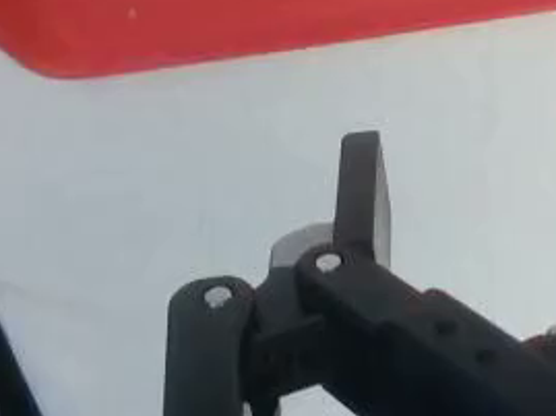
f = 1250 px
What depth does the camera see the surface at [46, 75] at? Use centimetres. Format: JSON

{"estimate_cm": 63.7}

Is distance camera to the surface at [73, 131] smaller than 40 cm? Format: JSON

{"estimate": false}

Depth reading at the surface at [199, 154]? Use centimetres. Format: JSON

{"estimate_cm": 68.1}

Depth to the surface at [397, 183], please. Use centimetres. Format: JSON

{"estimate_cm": 67.9}

